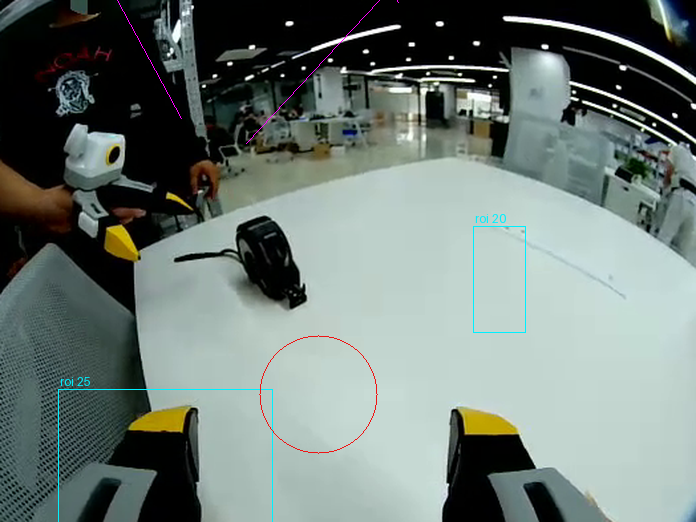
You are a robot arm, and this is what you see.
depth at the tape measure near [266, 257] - 31.6 cm
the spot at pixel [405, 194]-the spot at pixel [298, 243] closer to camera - The spot at pixel [298, 243]
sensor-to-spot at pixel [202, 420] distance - 17.8 cm
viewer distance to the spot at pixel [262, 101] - 508.3 cm
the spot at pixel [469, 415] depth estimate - 9.5 cm
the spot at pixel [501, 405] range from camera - 18.0 cm
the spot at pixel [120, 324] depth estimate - 27.2 cm
